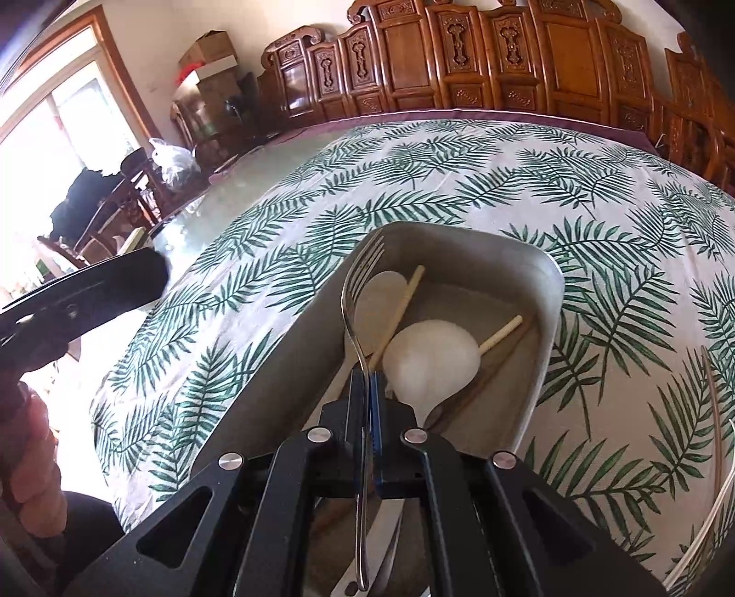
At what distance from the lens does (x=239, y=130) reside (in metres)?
1.357

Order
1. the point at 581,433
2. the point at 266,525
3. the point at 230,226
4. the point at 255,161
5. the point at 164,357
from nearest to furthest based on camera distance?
the point at 266,525, the point at 581,433, the point at 164,357, the point at 230,226, the point at 255,161

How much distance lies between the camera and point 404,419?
0.091 meters

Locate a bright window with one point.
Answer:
(59, 138)

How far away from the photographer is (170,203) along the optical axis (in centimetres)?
119.4

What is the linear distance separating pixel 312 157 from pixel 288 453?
55.8 centimetres

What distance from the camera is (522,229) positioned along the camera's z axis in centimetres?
21.7

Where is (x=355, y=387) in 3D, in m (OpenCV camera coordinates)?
(-0.004, 0.030, 0.107)

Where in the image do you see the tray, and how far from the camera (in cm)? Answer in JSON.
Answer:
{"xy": [546, 276], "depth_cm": 12.8}

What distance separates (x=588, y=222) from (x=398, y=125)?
1.512 feet

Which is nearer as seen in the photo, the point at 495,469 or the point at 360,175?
the point at 495,469

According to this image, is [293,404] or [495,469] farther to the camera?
[293,404]

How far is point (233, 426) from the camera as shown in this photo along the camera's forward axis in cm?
12.4

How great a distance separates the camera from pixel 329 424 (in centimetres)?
8.8

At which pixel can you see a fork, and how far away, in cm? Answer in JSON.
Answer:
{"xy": [346, 301], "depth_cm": 16.5}

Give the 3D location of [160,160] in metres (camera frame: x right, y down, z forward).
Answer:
(-1.328, -0.969, 1.271)

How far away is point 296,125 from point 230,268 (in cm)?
153.0

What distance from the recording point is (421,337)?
151mm

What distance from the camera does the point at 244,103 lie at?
4.141ft

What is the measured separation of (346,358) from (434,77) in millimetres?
1247
